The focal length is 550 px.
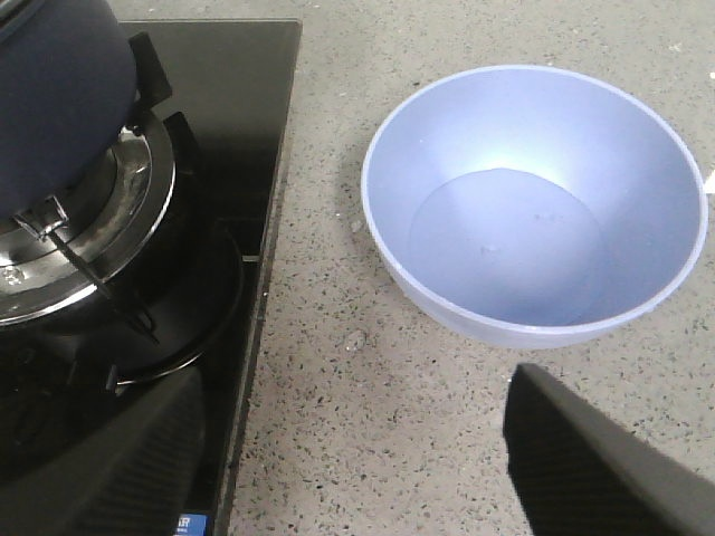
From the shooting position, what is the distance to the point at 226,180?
1.115 ft

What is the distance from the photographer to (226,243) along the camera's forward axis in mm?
316

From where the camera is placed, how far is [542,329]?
20.6 centimetres

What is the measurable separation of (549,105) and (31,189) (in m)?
0.256

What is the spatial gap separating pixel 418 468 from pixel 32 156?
220 mm

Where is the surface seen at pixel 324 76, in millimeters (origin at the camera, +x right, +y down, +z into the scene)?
(-27, -129, 393)

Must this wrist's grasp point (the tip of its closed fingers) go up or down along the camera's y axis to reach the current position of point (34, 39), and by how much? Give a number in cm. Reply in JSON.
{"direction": "up", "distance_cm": 11.7}

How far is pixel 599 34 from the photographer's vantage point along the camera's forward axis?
1.309 feet

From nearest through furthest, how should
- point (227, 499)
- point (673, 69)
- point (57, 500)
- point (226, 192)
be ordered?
point (57, 500) → point (227, 499) → point (226, 192) → point (673, 69)

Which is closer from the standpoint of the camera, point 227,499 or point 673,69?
point 227,499

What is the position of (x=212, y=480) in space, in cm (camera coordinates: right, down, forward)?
(-6.8, 10.2, 25.1)

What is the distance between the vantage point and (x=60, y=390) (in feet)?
0.896

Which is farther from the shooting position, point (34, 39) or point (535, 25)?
point (535, 25)

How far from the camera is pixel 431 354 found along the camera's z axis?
0.281m

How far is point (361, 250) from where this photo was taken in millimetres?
315

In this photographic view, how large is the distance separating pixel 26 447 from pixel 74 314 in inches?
2.73

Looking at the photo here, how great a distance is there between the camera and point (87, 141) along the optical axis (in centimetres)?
25.7

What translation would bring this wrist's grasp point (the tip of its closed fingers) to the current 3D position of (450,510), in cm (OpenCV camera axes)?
(3.9, 8.1, 12.6)

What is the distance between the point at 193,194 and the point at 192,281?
0.061 meters

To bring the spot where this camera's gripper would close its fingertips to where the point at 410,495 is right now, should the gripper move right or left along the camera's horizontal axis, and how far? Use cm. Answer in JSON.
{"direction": "right", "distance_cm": 2.1}

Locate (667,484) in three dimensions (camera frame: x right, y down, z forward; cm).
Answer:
(4.0, 3.0, 7.2)

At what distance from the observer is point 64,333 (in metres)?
0.290

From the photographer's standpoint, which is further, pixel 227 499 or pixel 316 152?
pixel 316 152

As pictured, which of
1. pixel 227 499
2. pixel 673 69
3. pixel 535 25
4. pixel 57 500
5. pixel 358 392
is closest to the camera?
pixel 57 500

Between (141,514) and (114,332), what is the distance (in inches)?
8.93

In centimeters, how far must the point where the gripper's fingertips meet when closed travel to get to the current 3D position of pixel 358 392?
16.0

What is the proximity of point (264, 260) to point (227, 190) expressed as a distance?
0.055 m
